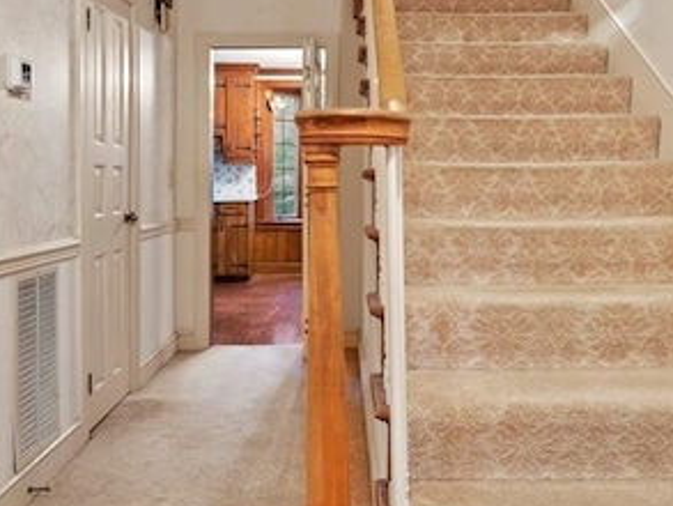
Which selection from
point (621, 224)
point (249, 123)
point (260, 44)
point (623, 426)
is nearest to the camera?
point (623, 426)

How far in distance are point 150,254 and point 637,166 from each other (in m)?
2.65

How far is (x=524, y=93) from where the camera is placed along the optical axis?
2825 mm

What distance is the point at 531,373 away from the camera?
1.89 metres

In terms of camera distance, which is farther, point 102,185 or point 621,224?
point 102,185

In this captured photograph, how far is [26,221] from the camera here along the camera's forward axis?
239 cm

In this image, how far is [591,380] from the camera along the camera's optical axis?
182cm

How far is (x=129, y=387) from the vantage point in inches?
144

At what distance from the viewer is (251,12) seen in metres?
4.46

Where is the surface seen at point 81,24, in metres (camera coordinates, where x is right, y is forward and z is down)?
(-1.02, 2.83, -0.92)

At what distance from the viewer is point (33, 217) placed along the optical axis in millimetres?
2444

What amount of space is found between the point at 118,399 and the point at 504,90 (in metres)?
2.28

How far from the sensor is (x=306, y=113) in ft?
4.06

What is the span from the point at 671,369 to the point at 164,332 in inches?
122

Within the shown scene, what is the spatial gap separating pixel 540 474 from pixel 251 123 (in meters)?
7.08

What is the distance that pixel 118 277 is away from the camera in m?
3.49

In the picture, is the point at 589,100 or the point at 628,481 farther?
the point at 589,100

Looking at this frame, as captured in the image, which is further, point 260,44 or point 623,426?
point 260,44

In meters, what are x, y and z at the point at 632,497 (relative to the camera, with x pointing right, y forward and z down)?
(0.66, 1.60, 0.54)

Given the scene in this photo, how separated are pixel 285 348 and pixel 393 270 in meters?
3.45

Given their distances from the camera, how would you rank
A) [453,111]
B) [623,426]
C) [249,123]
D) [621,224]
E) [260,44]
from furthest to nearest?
[249,123]
[260,44]
[453,111]
[621,224]
[623,426]

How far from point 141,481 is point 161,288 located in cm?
181

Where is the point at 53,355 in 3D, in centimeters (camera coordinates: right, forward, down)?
(-103, 266, 37)
